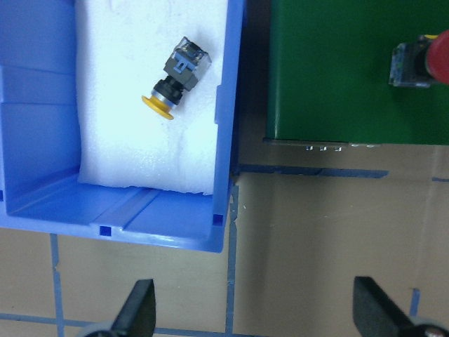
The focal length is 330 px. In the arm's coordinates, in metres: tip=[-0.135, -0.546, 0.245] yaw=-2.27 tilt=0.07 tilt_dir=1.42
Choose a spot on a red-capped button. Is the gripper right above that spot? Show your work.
Red-capped button: pixel (437, 59)
Going straight down, the gripper lands at: (249, 185)
Offset right in the image ≈ 0.140 m
Offset up in the image ≈ 0.122 m
Image right, in the arm's axes = (cos(yaw), sin(yaw)) = (cos(-2.27), sin(-2.27)) = (-0.644, -0.765)
Image up, in the arm's axes = (-sin(yaw), cos(yaw)) = (0.765, -0.644)
Move = offset right · image right + offset up · image up = 0.140 · (-0.644, -0.765) + 0.122 · (0.765, -0.644) = (0.003, -0.186) m
Goal = tip + move = (-0.135, -0.546) + (0.003, -0.186) = (-0.132, -0.732) m
Length of the move = √(0.003² + (-0.186)²) = 0.186 m
Lined up (within 0.02 m)? 0.186 ≥ 0.02, so no
